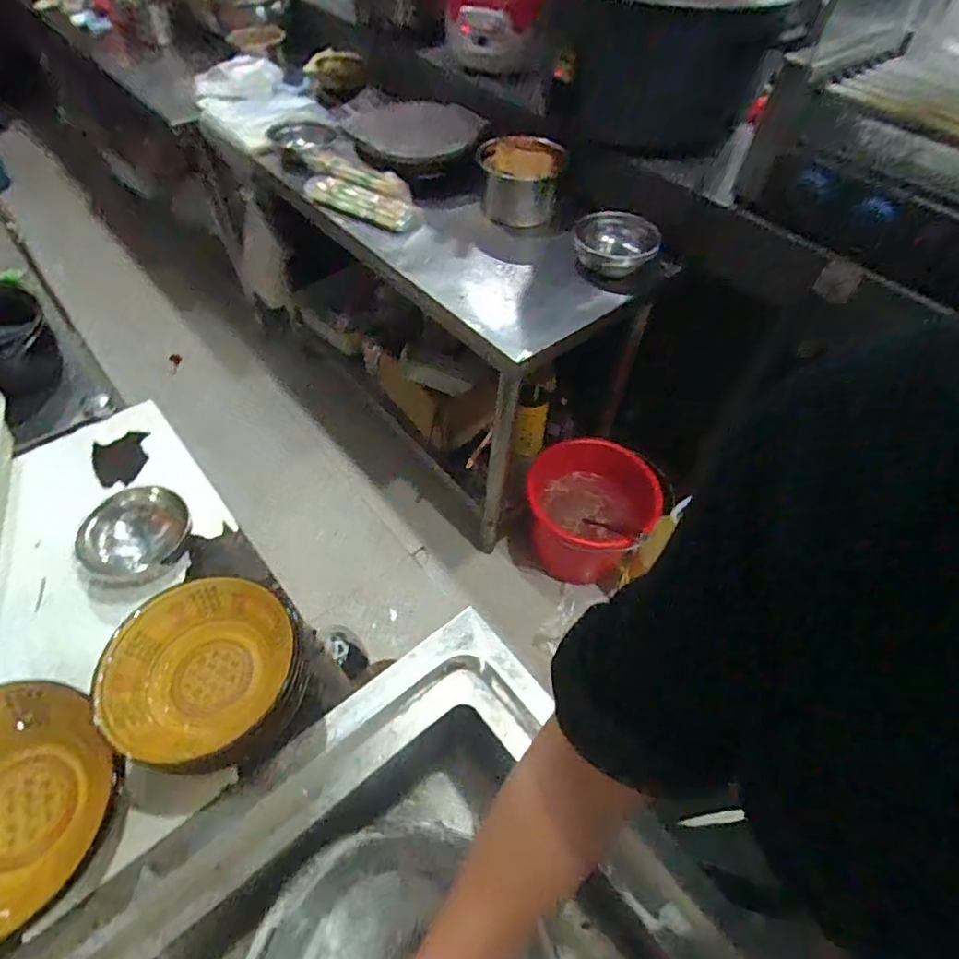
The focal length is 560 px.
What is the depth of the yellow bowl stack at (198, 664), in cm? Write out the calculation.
Opposite edges: (92, 678), (307, 679)
Real span ≈ 21.1 cm
Apparent span = √((307 − 92)² + (679 − 678)²) = 215 px
Depth = focal length × real span ÷ apparent span = 560 × 21.1 ÷ 215 = 55.0 cm
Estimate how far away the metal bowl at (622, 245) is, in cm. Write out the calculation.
Opposite edges: (572, 244), (661, 244)
Real span ≈ 17.2 cm
Apparent span = 661 − 572 = 89 px
Depth = focal length × real span ÷ apparent span = 560 × 17.2 ÷ 89 = 108.2 cm
